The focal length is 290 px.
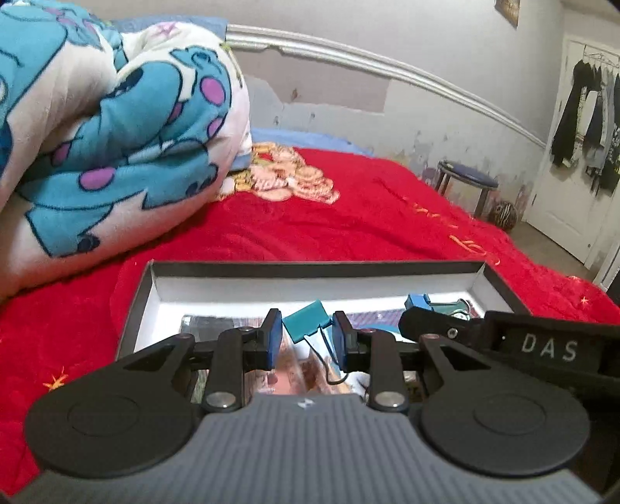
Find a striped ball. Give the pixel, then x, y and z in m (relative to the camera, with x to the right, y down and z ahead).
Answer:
[504, 217], at (1.477, -0.213, 1.777)

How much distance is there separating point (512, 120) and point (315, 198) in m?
2.009

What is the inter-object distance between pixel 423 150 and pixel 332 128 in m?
0.555

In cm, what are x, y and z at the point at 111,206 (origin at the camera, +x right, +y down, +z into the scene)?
(-17.0, -3.5, 20.9)

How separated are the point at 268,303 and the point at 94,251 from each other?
0.165 meters

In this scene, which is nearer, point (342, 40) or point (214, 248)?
point (214, 248)

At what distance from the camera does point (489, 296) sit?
0.835 feet

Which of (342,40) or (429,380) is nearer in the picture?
(429,380)

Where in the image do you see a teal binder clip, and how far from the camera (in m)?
(306,320), 0.150 m

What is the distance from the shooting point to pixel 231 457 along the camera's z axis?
41 mm

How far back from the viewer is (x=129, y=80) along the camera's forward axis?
207 millimetres

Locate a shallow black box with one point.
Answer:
[310,268]

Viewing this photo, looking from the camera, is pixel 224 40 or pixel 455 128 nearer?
pixel 224 40

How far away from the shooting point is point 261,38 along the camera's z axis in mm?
831

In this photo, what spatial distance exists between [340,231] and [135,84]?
28.2 centimetres

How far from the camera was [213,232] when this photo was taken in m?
0.308

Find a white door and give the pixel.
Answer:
(563,200)

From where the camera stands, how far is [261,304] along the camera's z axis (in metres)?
0.217

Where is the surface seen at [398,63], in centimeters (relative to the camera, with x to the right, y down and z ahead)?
(41.3, -82.0, 105.9)

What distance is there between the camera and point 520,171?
184.9 centimetres

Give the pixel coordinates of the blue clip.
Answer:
(417,301)

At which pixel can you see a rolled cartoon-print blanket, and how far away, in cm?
[116,136], 20.4 cm

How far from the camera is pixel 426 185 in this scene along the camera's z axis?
618 mm
